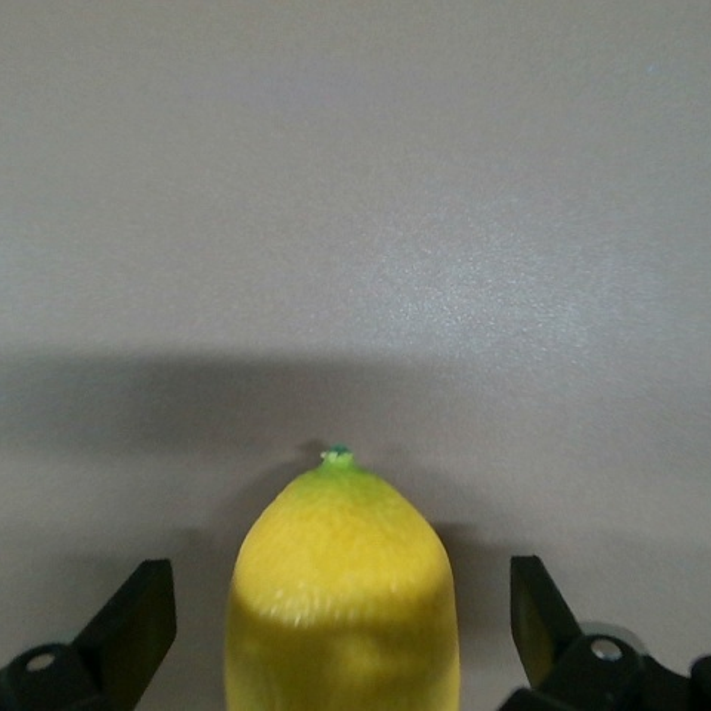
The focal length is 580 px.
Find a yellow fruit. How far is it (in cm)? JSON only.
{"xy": [342, 613], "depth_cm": 12.4}
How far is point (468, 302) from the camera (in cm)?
16.7
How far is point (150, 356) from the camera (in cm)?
16.6
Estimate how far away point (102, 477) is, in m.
0.167
